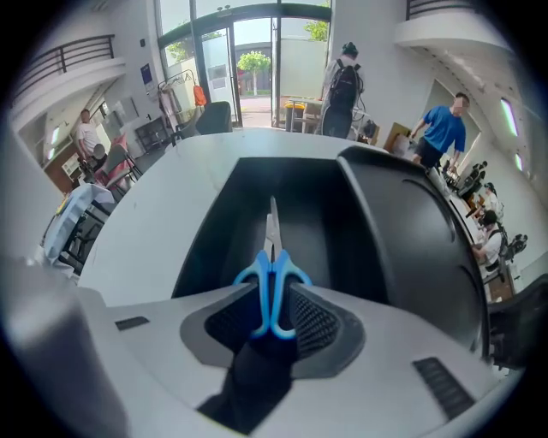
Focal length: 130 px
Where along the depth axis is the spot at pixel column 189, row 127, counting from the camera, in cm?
101 cm

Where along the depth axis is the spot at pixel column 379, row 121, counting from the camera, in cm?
199 cm

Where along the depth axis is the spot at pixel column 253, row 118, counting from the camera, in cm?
259 cm

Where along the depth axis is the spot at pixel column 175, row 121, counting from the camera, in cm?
232 cm

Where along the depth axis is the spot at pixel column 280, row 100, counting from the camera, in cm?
223 cm

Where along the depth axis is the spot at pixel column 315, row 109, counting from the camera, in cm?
163 cm

